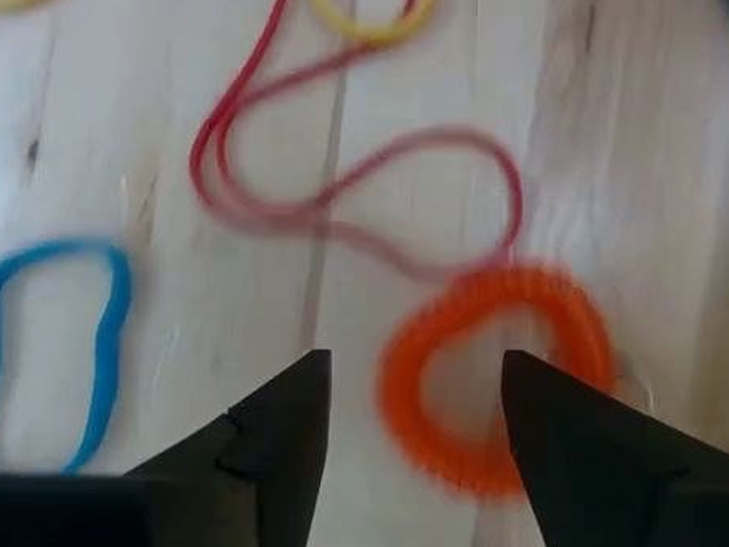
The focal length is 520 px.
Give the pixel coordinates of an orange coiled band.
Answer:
[495, 376]

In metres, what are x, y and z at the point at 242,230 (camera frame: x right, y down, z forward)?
(-0.029, -0.010, 0.125)

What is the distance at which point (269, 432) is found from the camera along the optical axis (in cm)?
6.8

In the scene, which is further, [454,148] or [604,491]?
[454,148]

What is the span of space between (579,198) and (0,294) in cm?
14.4

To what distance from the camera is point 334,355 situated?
4.88 inches

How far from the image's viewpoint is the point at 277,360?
0.412 ft

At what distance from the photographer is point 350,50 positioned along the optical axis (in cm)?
12.2

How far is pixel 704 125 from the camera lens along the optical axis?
0.11 meters

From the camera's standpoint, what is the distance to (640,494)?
0.197 ft

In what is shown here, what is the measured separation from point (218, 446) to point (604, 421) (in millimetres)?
52

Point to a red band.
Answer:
(356, 175)

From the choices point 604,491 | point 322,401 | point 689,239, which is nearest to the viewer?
point 604,491

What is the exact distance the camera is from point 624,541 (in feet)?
0.21

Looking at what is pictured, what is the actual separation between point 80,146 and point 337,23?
7.0 centimetres

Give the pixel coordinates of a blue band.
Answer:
[39, 352]

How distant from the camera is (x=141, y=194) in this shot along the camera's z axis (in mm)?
128

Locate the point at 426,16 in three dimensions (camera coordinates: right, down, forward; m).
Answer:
(0.014, -0.059, 0.120)

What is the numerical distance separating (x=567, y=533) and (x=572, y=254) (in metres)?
0.06

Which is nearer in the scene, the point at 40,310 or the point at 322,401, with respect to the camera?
the point at 322,401
